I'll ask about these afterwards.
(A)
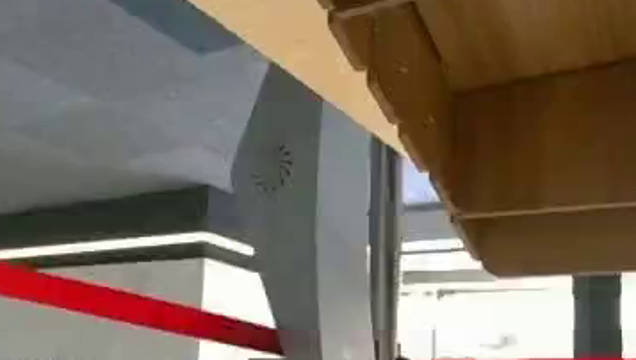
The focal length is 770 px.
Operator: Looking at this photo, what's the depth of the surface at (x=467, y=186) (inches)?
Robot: 11.9 inches
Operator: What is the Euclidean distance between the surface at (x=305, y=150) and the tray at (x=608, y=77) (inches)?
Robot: 45.7 inches
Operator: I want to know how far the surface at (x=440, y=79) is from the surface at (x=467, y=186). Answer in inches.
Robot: 1.7 inches
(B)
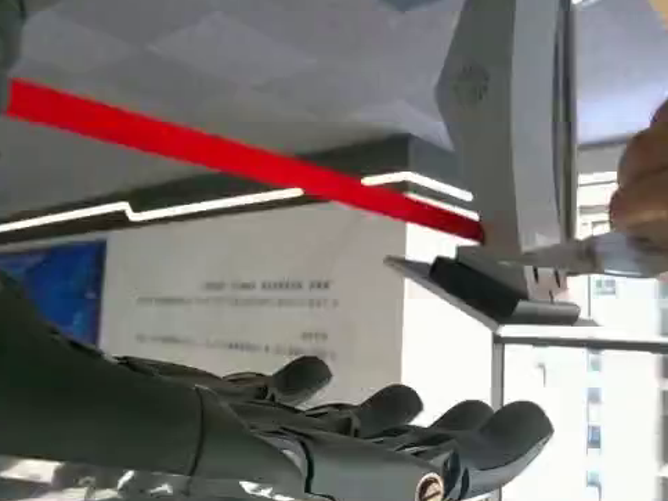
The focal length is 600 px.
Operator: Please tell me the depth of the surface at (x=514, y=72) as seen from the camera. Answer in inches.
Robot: 49.0 inches
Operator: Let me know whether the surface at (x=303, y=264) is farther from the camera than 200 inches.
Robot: no
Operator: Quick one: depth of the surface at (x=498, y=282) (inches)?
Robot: 46.8 inches
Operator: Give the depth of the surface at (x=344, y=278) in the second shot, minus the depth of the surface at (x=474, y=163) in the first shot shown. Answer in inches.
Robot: 124.5 inches
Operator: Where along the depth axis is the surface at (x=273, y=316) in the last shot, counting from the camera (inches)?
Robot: 150.4 inches
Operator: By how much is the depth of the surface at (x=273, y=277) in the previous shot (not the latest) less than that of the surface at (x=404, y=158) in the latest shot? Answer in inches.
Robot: 75.9 inches
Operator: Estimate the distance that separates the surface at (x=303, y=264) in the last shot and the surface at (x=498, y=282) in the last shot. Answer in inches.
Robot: 101.2 inches
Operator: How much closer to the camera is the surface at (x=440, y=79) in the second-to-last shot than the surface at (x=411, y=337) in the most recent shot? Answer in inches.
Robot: 112.8 inches
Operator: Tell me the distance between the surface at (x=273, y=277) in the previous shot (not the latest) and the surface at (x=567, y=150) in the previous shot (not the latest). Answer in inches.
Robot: 44.6 inches
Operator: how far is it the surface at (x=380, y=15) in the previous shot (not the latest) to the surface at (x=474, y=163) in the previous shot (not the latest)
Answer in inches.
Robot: 2.9 inches
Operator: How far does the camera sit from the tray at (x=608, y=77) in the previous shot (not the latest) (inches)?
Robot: 11.5 inches
